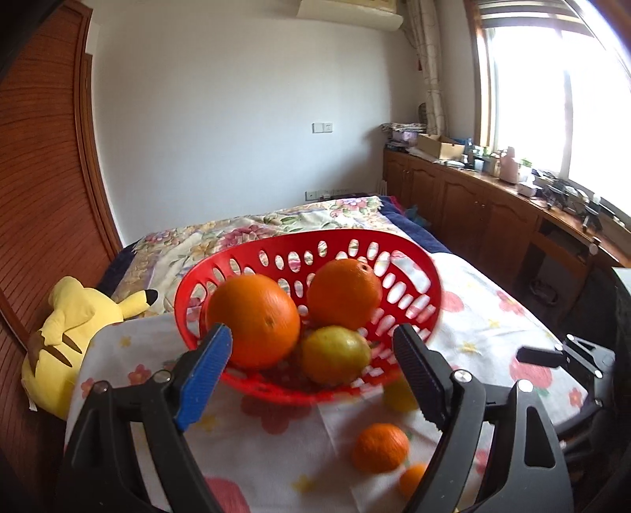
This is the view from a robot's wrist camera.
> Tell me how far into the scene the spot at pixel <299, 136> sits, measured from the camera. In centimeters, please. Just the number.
180.1
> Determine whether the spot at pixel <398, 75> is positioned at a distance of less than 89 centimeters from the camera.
nope
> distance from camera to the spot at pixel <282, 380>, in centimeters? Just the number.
21.6
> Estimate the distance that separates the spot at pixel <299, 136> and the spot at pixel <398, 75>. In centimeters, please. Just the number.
114.7
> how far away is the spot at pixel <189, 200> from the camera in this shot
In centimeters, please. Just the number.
181.3
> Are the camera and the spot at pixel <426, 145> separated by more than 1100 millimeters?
yep
